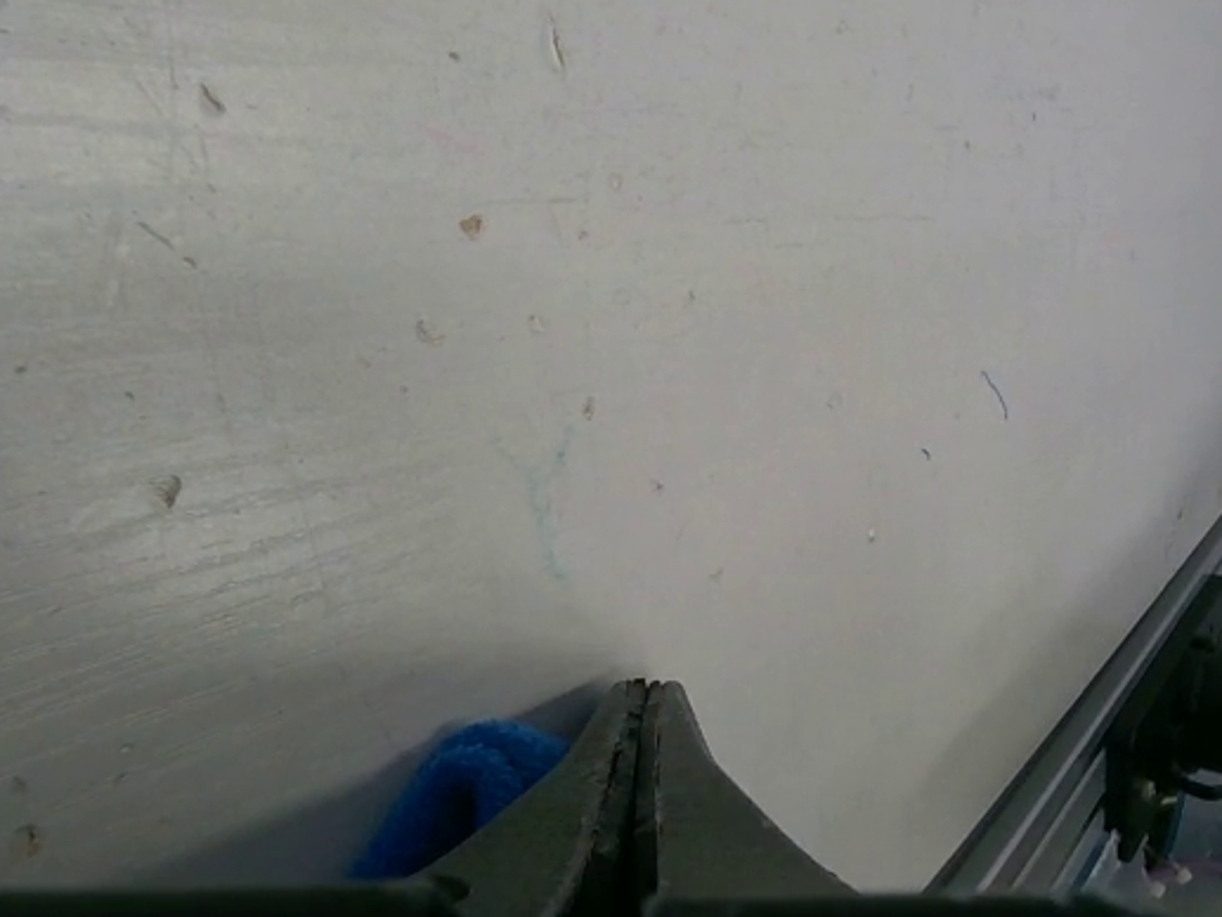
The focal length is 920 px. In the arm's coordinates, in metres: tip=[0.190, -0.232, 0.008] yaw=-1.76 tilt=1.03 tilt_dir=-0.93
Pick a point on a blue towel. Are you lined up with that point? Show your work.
Blue towel: pixel (483, 766)
Where the gripper would land, going straight down: (623, 688)
Offset right in the picture ~ -0.033 m
Offset up in the picture ~ -0.001 m
Picture right, in the arm's axes = (cos(yaw), sin(yaw)) = (cos(-1.76), sin(-1.76)) = (-0.188, -0.982)
Picture up, in the arm's axes = (-sin(yaw), cos(yaw)) = (0.982, -0.188)
Move = offset right * picture right + offset up * picture up = -0.033 * (-0.188, -0.982) + (-0.001) * (0.982, -0.188) = (0.005, 0.033) m
Goal = tip + move = (0.190, -0.232) + (0.005, 0.033) = (0.195, -0.199) m
Distance to move = sqrt(0.005**2 + 0.033**2) = 0.033 m
Lined up (within 0.02 m)? 0.033 >= 0.02, so no
